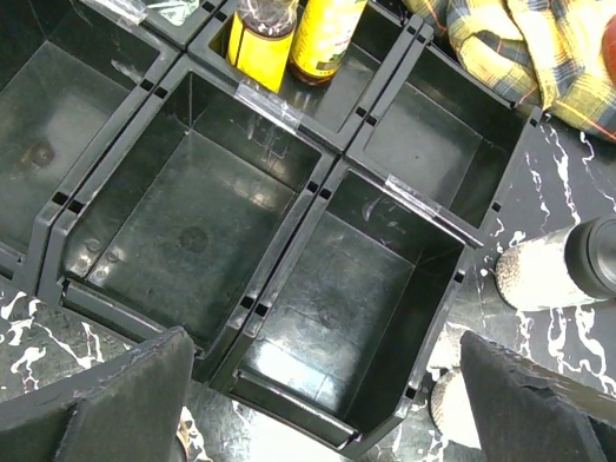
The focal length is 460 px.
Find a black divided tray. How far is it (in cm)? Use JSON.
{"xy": [329, 355], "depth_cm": 36.8}
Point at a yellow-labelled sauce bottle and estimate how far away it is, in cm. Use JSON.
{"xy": [331, 15], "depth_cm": 32.6}
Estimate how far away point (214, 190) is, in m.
0.362
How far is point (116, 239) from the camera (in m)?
0.335
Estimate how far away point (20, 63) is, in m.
0.333
